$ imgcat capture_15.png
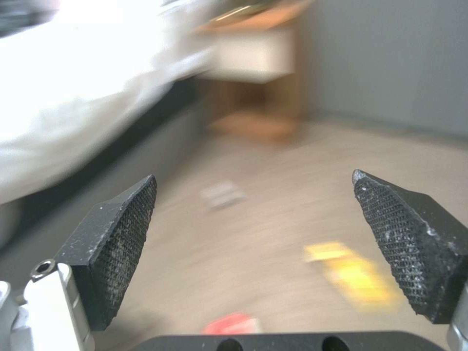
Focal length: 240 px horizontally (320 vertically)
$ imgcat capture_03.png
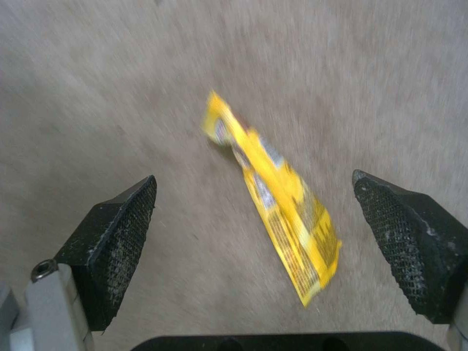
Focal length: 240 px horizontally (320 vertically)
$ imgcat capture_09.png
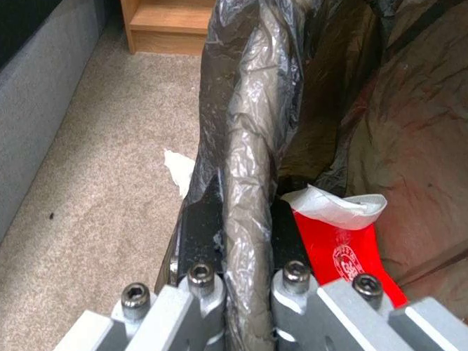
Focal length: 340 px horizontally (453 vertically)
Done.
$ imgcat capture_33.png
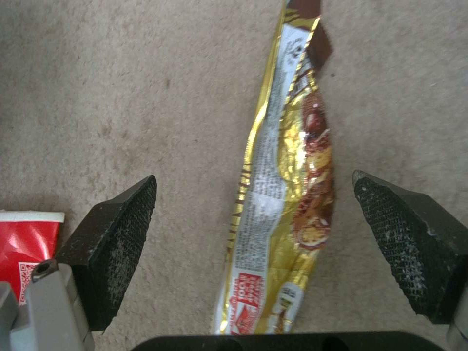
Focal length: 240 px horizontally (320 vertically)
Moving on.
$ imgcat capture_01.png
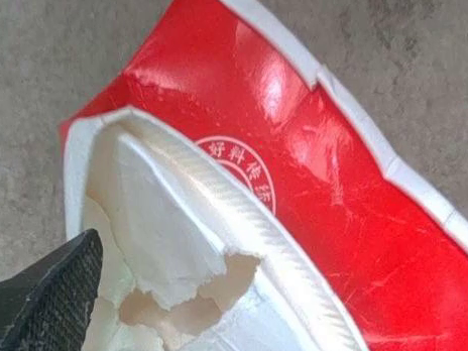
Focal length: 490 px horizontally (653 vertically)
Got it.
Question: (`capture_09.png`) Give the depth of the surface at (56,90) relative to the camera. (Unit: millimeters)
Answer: 761 mm

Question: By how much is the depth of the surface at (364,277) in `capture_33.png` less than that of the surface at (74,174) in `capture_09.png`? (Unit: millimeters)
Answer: 552 mm

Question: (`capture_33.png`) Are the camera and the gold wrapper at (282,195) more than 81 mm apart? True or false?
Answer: true

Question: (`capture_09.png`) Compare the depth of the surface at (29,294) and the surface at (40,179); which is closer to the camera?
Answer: the surface at (29,294)

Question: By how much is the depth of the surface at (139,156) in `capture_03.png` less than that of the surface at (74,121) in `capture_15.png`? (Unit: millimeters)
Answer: 370 mm

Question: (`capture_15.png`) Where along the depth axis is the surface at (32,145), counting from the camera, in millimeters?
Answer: 570 mm

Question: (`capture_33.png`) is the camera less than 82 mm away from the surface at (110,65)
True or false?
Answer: false

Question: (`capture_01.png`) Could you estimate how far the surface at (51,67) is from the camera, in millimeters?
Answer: 198 mm

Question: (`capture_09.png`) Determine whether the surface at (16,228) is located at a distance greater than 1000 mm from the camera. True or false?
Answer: false

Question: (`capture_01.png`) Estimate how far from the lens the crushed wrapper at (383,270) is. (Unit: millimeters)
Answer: 152 mm

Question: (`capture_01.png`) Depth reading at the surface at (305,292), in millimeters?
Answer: 119 mm

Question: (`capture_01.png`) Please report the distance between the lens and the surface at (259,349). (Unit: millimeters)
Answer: 121 mm

